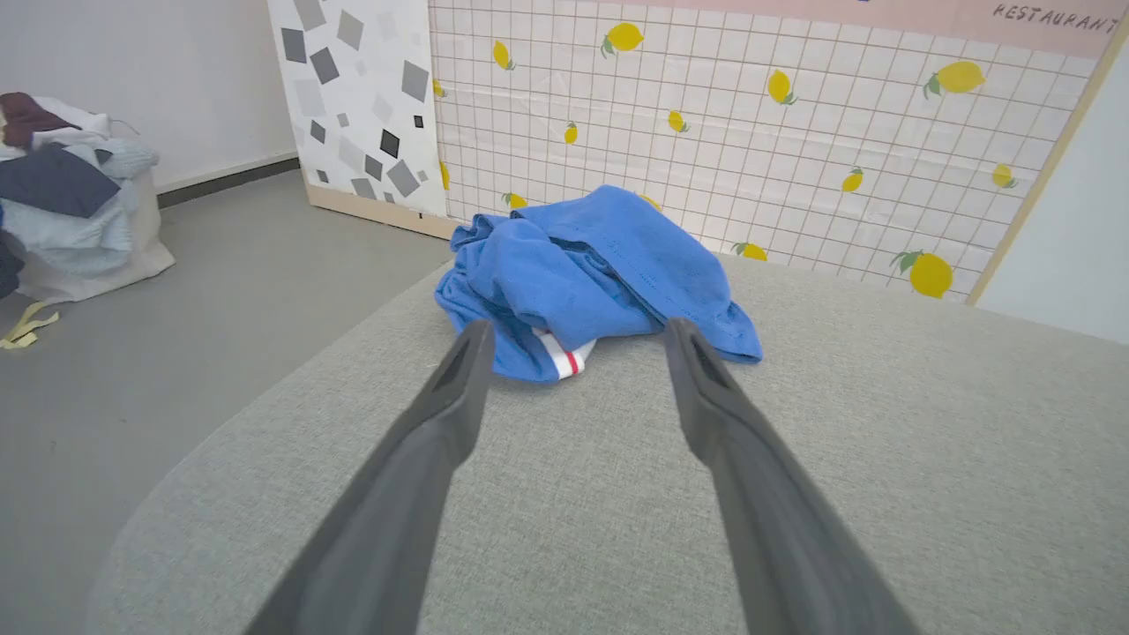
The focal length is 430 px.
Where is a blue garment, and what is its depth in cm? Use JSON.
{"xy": [582, 270], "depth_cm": 29.8}
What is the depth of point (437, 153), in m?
1.143
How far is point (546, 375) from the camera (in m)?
0.270
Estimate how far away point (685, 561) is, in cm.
19.3
